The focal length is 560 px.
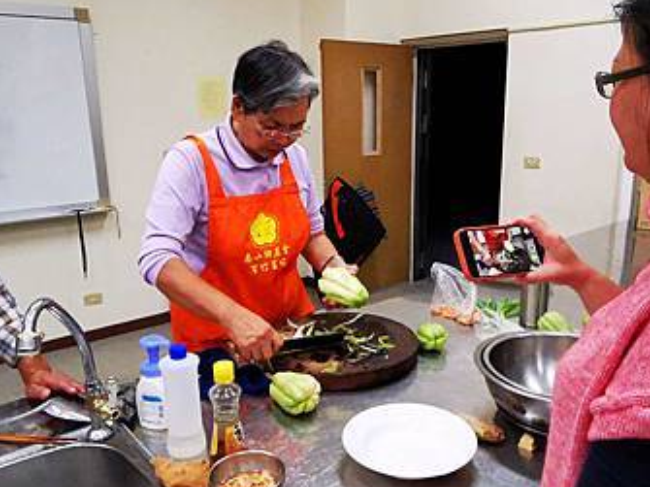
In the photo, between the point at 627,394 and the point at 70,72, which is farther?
the point at 70,72

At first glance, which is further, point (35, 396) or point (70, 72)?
point (70, 72)

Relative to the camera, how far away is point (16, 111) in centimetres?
363

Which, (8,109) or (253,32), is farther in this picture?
(253,32)

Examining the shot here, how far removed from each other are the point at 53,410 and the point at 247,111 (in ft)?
3.06

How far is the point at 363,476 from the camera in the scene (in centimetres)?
107

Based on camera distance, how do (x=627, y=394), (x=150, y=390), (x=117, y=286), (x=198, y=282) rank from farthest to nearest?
(x=117, y=286) > (x=198, y=282) > (x=150, y=390) > (x=627, y=394)

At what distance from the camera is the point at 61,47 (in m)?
3.74

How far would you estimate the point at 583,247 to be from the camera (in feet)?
12.8

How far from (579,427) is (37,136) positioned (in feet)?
12.7

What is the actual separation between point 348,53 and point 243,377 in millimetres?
3555

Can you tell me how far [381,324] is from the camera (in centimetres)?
167

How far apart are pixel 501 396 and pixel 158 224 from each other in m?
1.04

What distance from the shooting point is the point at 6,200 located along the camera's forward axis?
3.68 metres

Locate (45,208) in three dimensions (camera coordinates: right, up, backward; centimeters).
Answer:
(-186, 23, -383)

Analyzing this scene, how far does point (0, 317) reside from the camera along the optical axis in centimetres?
145

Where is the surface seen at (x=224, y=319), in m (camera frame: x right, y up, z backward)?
(-0.25, -0.19, -1.42)

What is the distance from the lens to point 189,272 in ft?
5.07

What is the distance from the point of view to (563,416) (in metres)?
0.70

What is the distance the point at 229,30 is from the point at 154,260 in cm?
348

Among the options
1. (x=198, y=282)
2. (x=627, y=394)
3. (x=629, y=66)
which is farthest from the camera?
(x=198, y=282)

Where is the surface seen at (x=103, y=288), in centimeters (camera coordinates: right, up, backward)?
(-163, -33, -423)

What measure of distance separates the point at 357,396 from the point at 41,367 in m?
0.78
